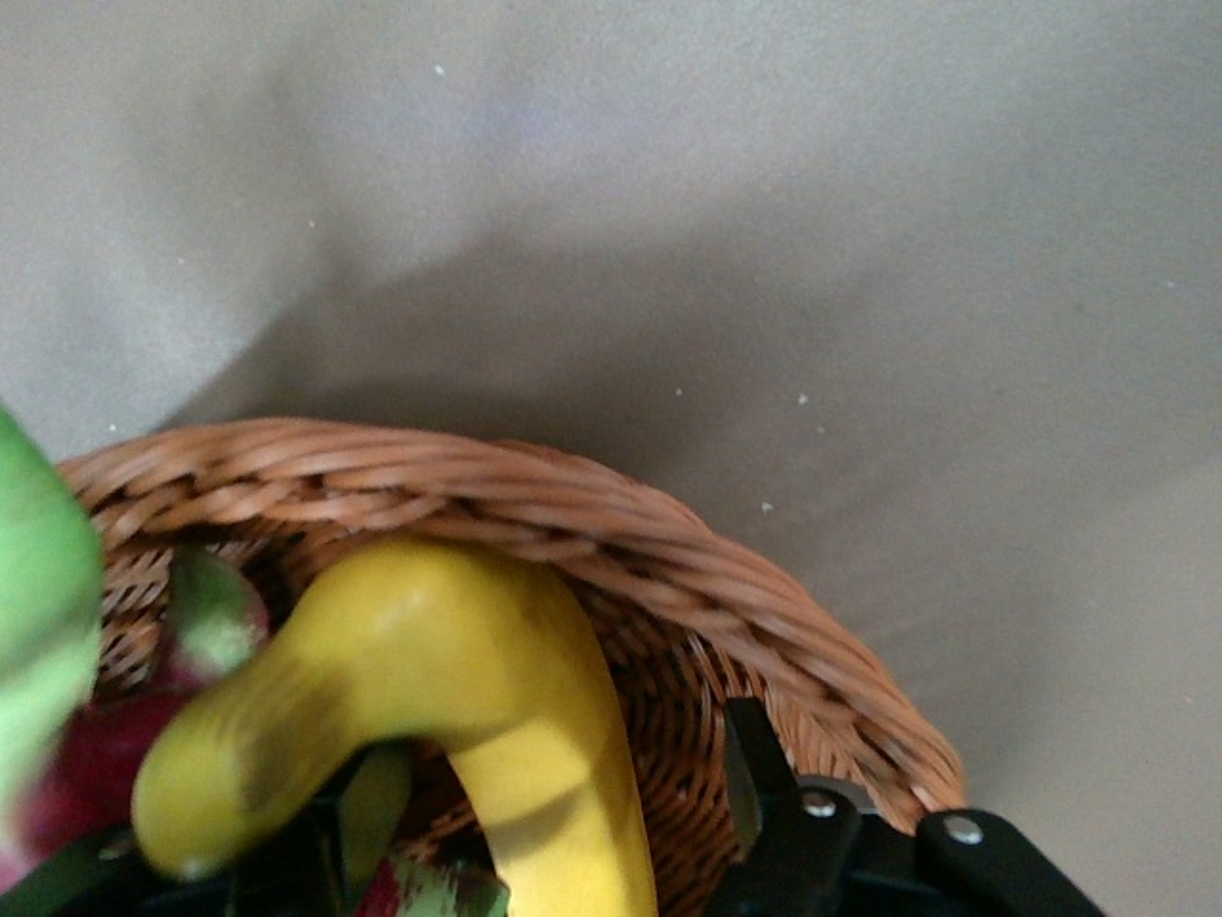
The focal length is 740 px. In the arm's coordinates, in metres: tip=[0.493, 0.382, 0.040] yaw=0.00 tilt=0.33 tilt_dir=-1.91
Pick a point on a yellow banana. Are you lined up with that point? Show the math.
Yellow banana: at (518, 709)
Spot straight below the gripper: (566, 730)
Error right in the image ≈ -0.005 m
Error up in the image ≈ 0.024 m
Image right, in the arm's axes = (cos(yaw), sin(yaw)) = (cos(0.00), sin(0.00)) = (1.000, 0.000)
Image up, in the arm's axes = (-sin(yaw), cos(yaw)) = (0.000, 1.000)
Move = error right * image right + error up * image up = -0.005 * (1.000, 0.000) + 0.024 * (0.000, 1.000) = (-0.005, 0.024) m
Goal = tip + move = (0.493, 0.382) + (-0.005, 0.024) = (0.488, 0.406) m
Length of the move = sqrt((-0.005)^2 + 0.024^2) = 0.025 m
Lined up (within 0.02 m)? 0.025 >= 0.02, so no
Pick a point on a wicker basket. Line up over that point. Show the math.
Wicker basket: at (575, 505)
Spot straight below the gripper: (566, 730)
Error right in the image ≈ 0.008 m
Error up in the image ≈ 0.068 m
Image right, in the arm's axes = (cos(yaw), sin(yaw)) = (cos(0.00), sin(0.00)) = (1.000, 0.000)
Image up, in the arm's axes = (-sin(yaw), cos(yaw)) = (0.000, 1.000)
Move = error right * image right + error up * image up = 0.008 * (1.000, 0.000) + 0.068 * (0.000, 1.000) = (0.008, 0.068) m
Goal = tip + move = (0.493, 0.382) + (0.008, 0.068) = (0.501, 0.450) m
Length of the move = sqrt(0.008^2 + 0.068^2) = 0.068 m
Lined up already (within 0.02 m)? 0.068 >= 0.02, so no
